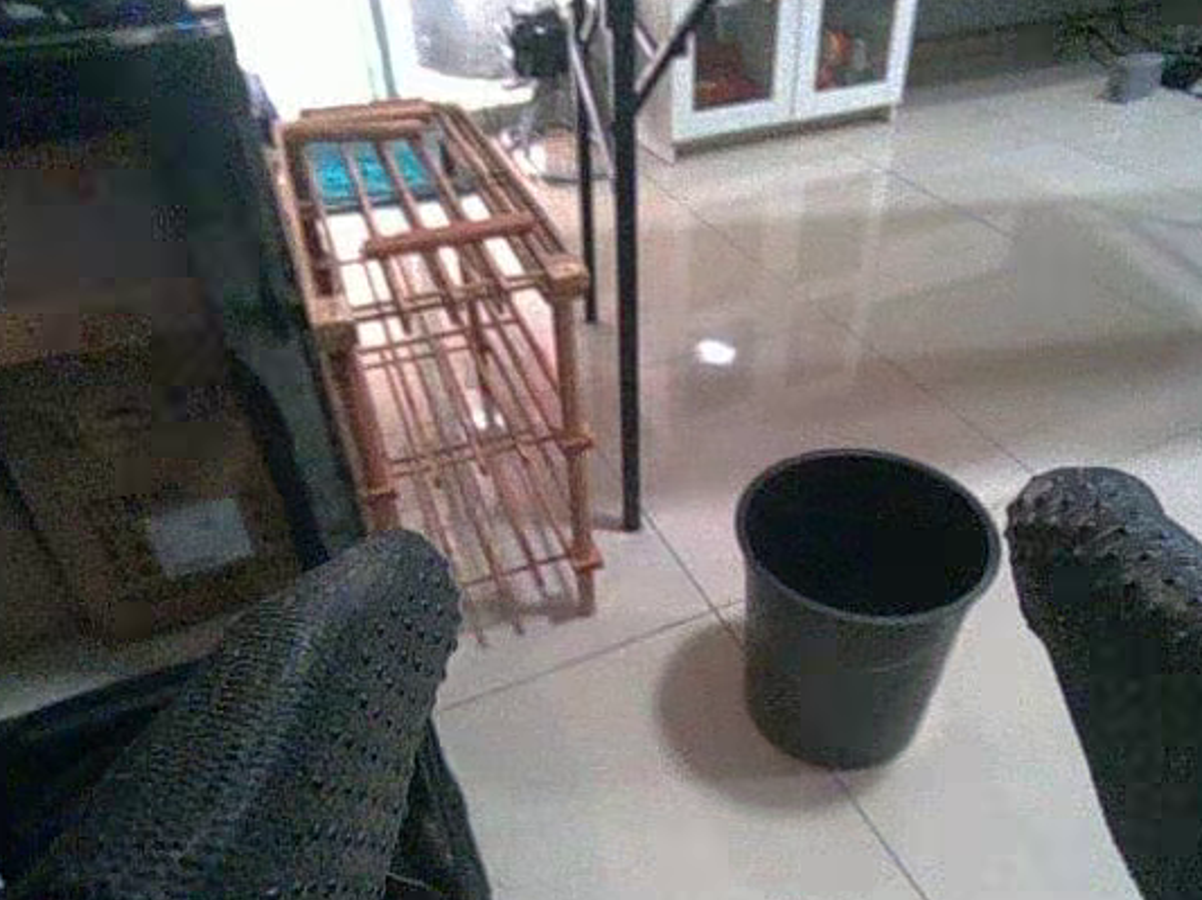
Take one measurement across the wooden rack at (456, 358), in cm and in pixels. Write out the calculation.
Physical size ≈ 21.9 cm
Opposite edges: (333, 389), (573, 329)
Size in the image = sqrt((573 - 333)^2 + (389 - 329)^2) = 247 px
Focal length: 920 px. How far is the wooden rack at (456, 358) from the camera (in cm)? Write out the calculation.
Depth = focal length * physical size / size in the image = 920 * 21.9 / 247 = 81.6 cm
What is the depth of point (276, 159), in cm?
102.9
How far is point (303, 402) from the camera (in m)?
0.81
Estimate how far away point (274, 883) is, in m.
0.06
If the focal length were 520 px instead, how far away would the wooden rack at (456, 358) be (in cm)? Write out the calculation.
Depth = focal length * physical size / size in the image = 520 * 21.9 / 247 = 46.1 cm
